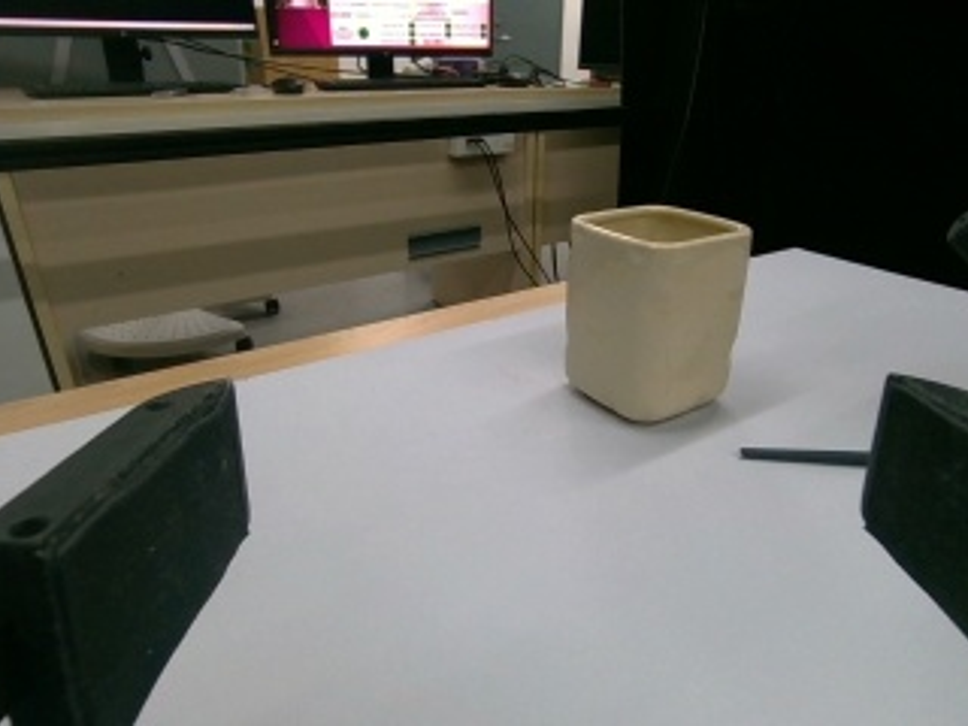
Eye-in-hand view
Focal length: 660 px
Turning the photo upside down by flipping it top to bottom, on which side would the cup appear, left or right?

right

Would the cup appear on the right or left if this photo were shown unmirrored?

right

